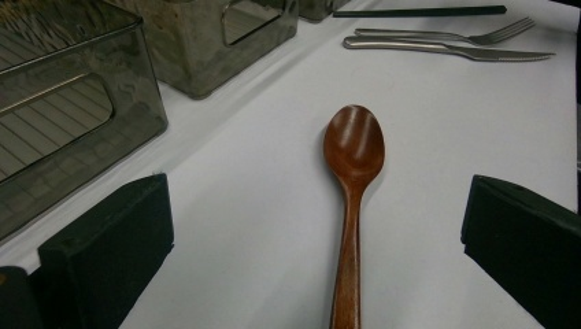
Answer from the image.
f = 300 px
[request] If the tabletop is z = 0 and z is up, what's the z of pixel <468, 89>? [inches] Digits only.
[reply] 0.0
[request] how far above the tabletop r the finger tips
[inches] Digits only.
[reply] 2.6
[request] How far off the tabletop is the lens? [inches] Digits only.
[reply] 6.2
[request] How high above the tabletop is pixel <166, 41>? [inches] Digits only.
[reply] 1.7
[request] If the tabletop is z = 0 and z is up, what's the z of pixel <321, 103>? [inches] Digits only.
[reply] 0.0
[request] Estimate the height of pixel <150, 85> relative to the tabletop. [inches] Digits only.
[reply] 1.5
